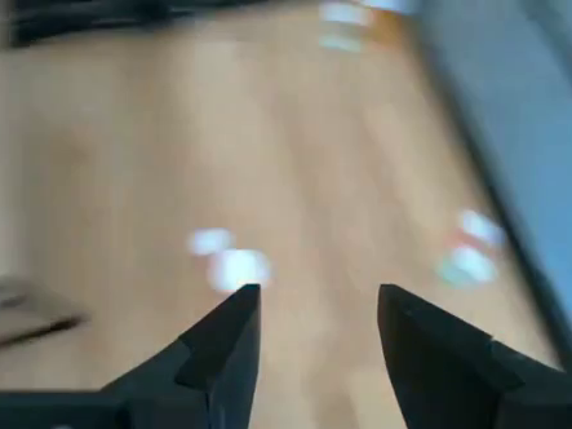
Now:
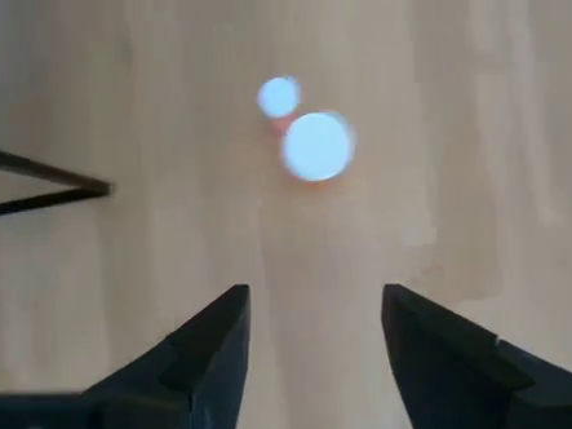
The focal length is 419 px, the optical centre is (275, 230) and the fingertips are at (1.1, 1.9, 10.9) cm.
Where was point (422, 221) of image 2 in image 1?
[319, 316]
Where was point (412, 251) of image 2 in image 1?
[316, 338]
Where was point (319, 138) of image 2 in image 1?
[237, 267]
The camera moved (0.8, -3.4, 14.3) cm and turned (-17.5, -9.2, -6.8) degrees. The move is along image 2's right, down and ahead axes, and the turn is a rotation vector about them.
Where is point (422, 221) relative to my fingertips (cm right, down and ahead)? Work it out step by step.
Same point in image 1: (319, 316)
Lens distortion: small
With the camera's turn undone = (319, 316) rotated by (17.5, 9.2, 6.8) degrees = (385, 196)
Parallax in x = 385 - 422 = -37 px
Pixels from centre = 385 - 275 = 110 px
Depth = (focal length * move right - pixels from centre * move ahead) / parallax = (419 * 0.8 - 110 * 14.3) / (-37) = (335.2 - 1573) / (-37) = -1237.8 / (-37) = 33.5 cm
Right of the camera = (x - centre x) * depth / focal length = (422 - 275) * 33.5 / 419 = 11.8 cm
Down from the camera = (y - centre y) * depth / focal length = (221 - 230) * 33.5 / 419 = -0.7 cm
From the fingertips = (right, down, depth) - fingertips = (11.8, -0.7, 33.5) - (1.1, 1.9, 10.9) = (10.7, -2.6, 22.6) cm
If I closed now, would that point be between the fingertips? no
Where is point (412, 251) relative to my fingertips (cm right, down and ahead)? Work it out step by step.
Same point in image 1: (316, 338)
Lens distortion: small
With the camera's turn undone = (316, 338) rotated by (17.5, 9.2, 6.8) degrees = (378, 217)
Parallax in x = 378 - 412 = -34 px
Pixels from centre = 378 - 275 = 103 px
Depth = (focal length * move right - pixels from centre * move ahead) / parallax = (419 * 0.8 - 103 * 14.3) / (-34) = (335.2 - 1472.9) / (-34) = -1137.7 / (-34) = 33.5 cm
Right of the camera = (x - centre x) * depth / focal length = (412 - 275) * 33.5 / 419 = 11.0 cm
Down from the camera = (y - centre y) * depth / focal length = (251 - 230) * 33.5 / 419 = 1.7 cm
From the fingertips = (right, down, depth) - fingertips = (11.0, 1.7, 33.5) - (1.1, 1.9, 10.9) = (9.9, -0.2, 22.6) cm
If I closed now, would that point be between the fingertips? no
